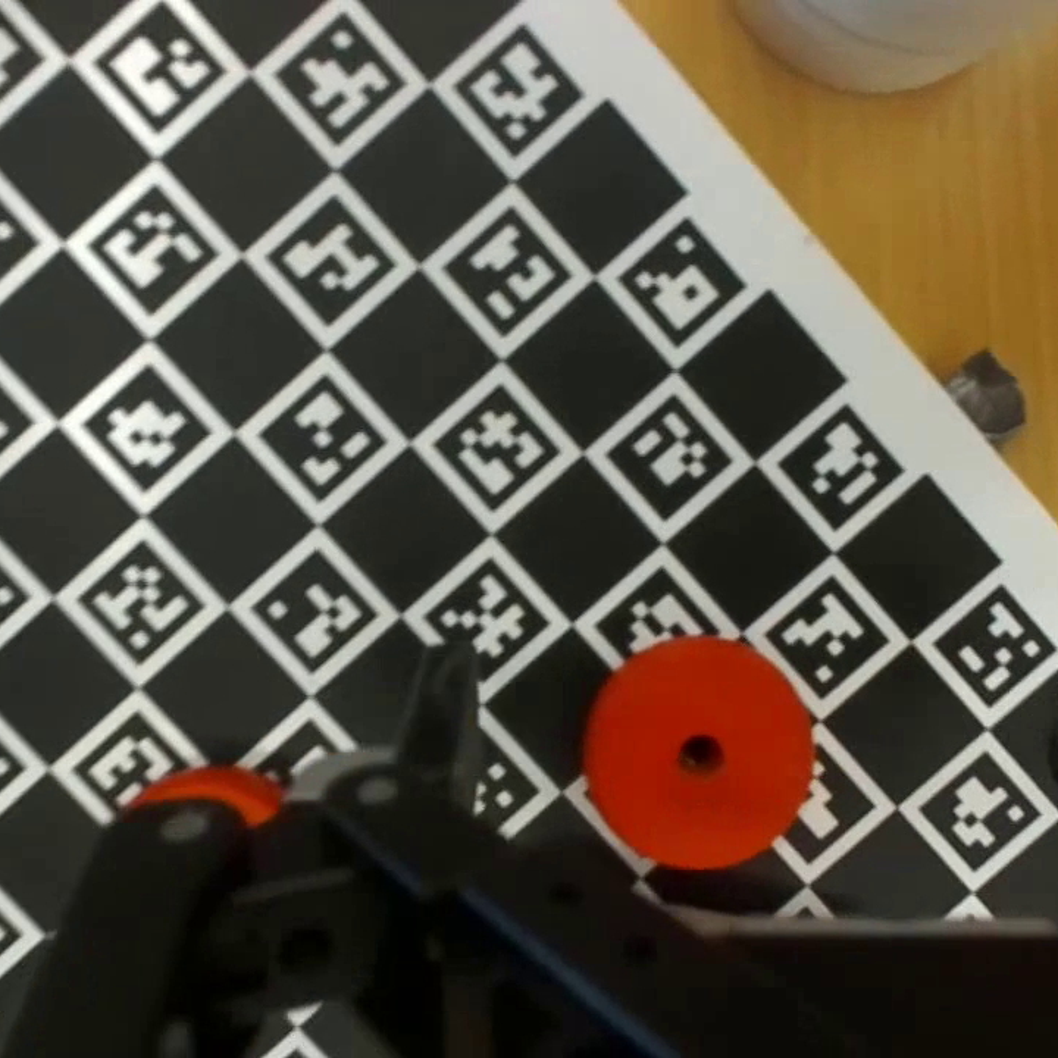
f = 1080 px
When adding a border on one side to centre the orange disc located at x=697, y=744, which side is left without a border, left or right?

left

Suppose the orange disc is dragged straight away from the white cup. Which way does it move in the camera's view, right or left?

left

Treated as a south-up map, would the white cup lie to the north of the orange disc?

no

